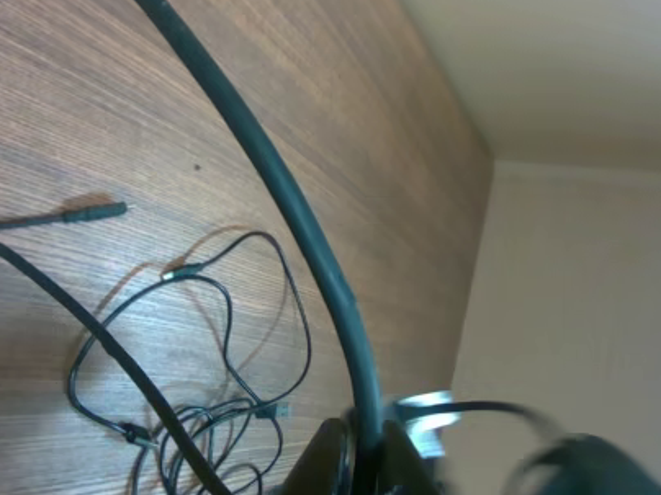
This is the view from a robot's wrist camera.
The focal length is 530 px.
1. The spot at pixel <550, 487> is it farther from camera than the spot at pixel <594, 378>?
no
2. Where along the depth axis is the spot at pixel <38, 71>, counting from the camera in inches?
approx. 11.3 inches
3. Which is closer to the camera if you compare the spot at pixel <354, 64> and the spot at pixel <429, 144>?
the spot at pixel <354, 64>
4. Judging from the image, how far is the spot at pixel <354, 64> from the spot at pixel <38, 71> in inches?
approx. 12.9 inches
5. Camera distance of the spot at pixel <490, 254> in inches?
approx. 38.8 inches
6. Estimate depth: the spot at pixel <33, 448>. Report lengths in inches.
approx. 12.2 inches
